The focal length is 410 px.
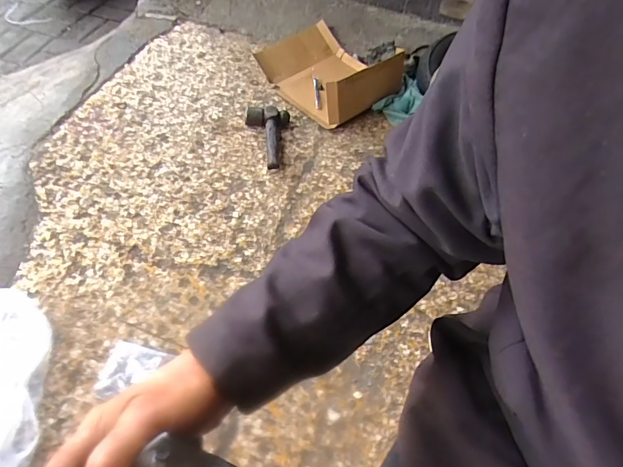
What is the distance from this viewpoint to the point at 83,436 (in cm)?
24.0

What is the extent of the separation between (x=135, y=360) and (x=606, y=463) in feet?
2.191

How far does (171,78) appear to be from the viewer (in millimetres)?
1188

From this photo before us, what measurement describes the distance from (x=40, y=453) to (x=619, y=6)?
791mm

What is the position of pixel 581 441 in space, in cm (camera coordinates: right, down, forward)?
(12.6, 9.7, 20.3)

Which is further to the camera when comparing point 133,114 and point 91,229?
point 133,114

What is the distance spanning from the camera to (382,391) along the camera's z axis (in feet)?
2.342

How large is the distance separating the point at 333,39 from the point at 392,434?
1173mm

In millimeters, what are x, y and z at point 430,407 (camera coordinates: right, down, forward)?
(106, 156, 378)

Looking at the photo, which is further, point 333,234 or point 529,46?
point 333,234

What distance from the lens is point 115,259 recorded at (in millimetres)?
804

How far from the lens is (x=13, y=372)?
2.109ft

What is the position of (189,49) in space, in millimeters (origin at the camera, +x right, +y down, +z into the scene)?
(-394, -593, 1288)

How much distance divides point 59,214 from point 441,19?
4.405 ft

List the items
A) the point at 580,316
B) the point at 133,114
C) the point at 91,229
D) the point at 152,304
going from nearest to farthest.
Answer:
the point at 580,316 < the point at 152,304 < the point at 91,229 < the point at 133,114

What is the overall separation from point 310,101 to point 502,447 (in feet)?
3.457

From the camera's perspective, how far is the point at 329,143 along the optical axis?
3.590 feet

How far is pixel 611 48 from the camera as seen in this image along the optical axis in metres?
0.135

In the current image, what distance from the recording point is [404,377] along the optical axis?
73.3cm

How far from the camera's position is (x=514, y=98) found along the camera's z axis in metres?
0.162

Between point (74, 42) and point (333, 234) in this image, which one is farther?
point (74, 42)

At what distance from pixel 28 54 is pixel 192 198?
1127mm

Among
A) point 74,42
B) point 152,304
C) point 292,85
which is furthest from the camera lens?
point 74,42
